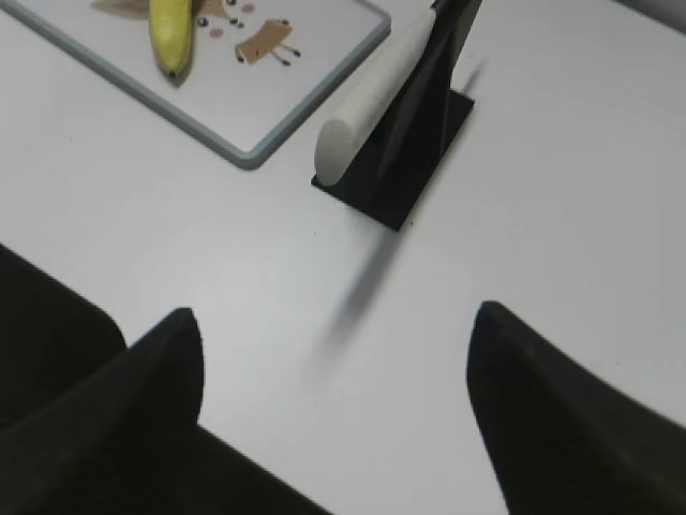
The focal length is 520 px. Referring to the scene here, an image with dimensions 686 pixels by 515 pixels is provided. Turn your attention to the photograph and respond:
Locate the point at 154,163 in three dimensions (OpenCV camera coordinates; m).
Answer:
(-0.142, -0.055, 0.393)

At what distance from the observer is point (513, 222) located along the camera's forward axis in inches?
16.33

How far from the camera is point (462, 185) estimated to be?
42.6 centimetres

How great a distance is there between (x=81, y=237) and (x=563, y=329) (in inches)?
13.35

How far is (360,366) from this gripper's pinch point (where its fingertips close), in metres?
0.228

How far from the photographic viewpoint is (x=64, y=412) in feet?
0.254

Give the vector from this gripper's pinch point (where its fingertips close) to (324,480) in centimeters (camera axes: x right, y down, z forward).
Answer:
(-1.1, 11.5, 18.5)

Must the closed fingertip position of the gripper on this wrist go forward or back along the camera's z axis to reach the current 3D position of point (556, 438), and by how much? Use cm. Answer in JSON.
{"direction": "back", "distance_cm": 4.0}

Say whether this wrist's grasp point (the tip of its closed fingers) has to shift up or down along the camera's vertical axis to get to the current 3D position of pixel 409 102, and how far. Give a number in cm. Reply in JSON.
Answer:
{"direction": "up", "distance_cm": 11.0}

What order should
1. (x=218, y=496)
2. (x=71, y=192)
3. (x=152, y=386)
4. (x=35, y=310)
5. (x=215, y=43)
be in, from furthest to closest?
(x=215, y=43) → (x=71, y=192) → (x=35, y=310) → (x=218, y=496) → (x=152, y=386)

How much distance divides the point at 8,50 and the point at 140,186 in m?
0.170

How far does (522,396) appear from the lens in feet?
0.309

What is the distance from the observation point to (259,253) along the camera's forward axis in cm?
37.0

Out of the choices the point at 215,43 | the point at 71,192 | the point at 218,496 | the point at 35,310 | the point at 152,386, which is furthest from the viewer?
the point at 215,43

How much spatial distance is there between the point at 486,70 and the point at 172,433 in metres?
0.467

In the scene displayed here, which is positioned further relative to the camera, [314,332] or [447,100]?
[447,100]

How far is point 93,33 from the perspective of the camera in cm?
43.9

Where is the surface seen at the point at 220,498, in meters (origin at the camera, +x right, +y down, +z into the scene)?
(-0.069, 0.144, 0.294)

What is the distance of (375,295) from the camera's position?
367mm

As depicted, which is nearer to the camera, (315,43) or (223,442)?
(223,442)

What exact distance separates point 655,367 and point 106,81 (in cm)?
46.4

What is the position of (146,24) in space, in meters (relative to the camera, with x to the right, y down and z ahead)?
(-0.169, -0.181, 0.451)

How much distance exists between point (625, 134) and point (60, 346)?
479mm

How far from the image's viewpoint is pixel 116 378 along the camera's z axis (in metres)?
0.087

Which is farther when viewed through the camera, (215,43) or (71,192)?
(215,43)

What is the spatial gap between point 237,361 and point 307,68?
25.6 cm

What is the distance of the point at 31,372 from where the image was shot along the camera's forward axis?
0.309m
